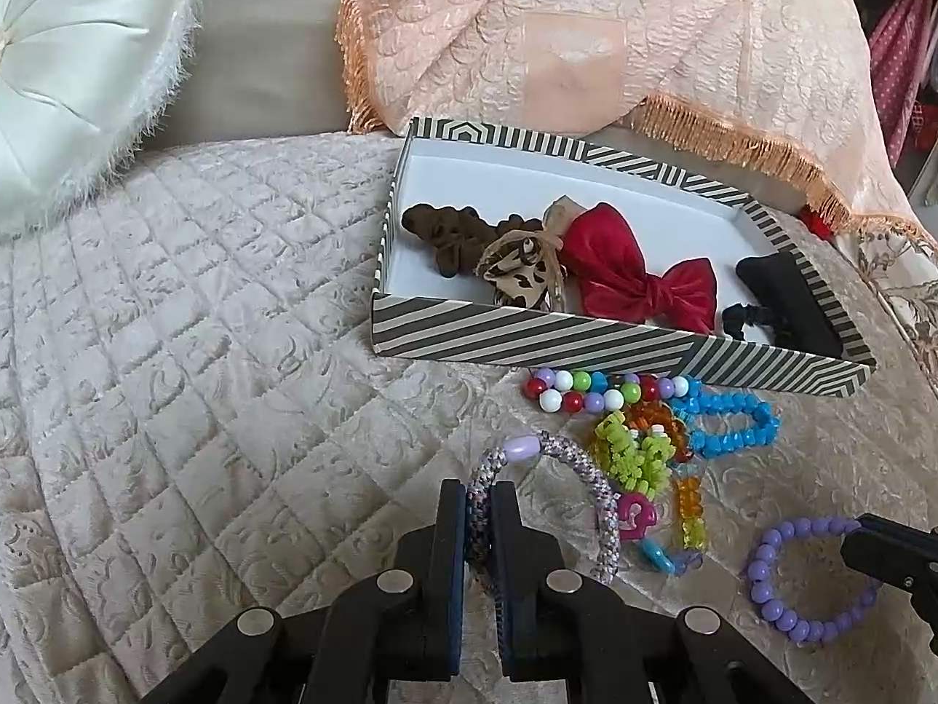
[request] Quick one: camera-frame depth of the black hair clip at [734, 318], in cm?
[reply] 24.7 centimetres
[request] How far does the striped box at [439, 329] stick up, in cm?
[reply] 3.3 centimetres
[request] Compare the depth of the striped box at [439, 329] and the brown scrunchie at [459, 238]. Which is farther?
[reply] The brown scrunchie
